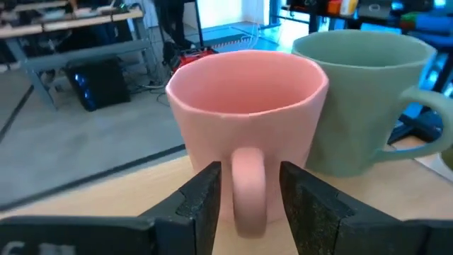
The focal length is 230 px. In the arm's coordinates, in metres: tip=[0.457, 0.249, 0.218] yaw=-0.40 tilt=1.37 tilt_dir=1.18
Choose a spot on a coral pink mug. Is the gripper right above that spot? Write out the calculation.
Coral pink mug: pixel (244, 117)
Going straight down, the gripper lands at: (249, 169)
Gap right in the image ≈ -0.002 m
Gap up in the image ≈ 0.000 m
Image right, in the arm's axes = (cos(yaw), sin(yaw)) = (cos(-0.40), sin(-0.40)) = (0.921, -0.389)
Image up, in the arm's axes = (-sin(yaw), cos(yaw)) = (0.389, 0.921)
Move = gap right × image right + gap up × image up = -0.002 × (0.921, -0.389) + 0.000 × (0.389, 0.921) = (-0.002, 0.001) m
Target = tip + move = (0.457, 0.249) + (-0.002, 0.001) = (0.455, 0.250) m
Length of the move = √((-0.002)² + 0.001²) = 0.002 m
Lined up (within 0.02 m)? 0.002 < 0.02, so yes
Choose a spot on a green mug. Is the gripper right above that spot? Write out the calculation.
Green mug: pixel (364, 95)
Going straight down, the gripper lands at: (249, 169)
Gap right in the image ≈ 0.071 m
Gap up in the image ≈ 0.043 m
Image right, in the arm's axes = (cos(yaw), sin(yaw)) = (cos(-0.40), sin(-0.40)) = (0.921, -0.389)
Image up, in the arm's axes = (-sin(yaw), cos(yaw)) = (0.389, 0.921)
Move = gap right × image right + gap up × image up = 0.071 × (0.921, -0.389) + 0.043 × (0.389, 0.921) = (0.082, 0.012) m
Target = tip + move = (0.457, 0.249) + (0.082, 0.012) = (0.539, 0.261) m
Length of the move = √(0.082² + 0.012²) = 0.083 m
Lined up (within 0.02 m)? 0.083 ≥ 0.02, so no
